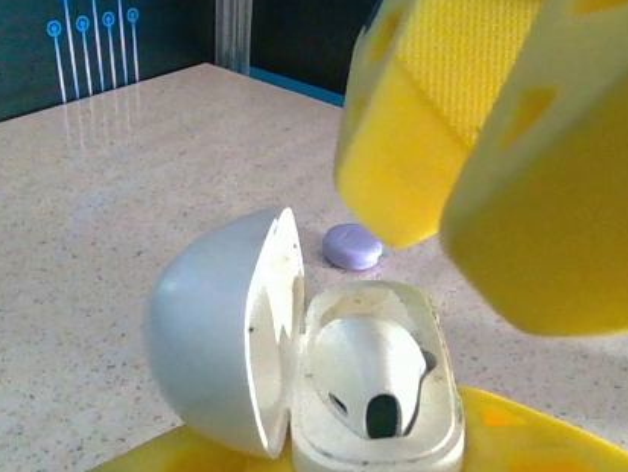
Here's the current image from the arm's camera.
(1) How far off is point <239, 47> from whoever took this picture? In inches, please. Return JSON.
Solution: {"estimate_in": 35.1}
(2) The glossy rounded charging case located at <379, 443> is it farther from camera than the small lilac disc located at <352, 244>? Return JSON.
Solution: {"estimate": false}
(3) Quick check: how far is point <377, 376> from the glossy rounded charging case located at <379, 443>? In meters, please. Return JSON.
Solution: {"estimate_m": 0.007}
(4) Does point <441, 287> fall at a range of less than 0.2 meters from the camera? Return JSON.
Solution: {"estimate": false}
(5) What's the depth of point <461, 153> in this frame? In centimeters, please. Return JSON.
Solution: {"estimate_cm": 8.7}
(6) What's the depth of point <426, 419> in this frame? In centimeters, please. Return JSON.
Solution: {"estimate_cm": 6.6}
